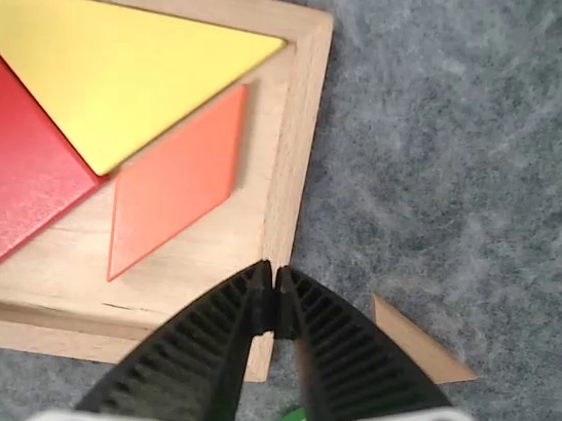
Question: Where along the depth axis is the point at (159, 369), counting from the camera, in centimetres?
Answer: Approximately 9.0cm.

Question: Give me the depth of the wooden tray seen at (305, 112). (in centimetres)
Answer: The wooden tray seen at (305, 112) sits about 15.2cm away.

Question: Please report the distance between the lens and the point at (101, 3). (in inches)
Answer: Roughly 5.7in from the viewpoint.

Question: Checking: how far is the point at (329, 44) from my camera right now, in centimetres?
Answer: Looks like 14.6cm.

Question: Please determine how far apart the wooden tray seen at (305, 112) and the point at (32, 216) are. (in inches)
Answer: It's about 3.7in.

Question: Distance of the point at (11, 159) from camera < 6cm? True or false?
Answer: False.

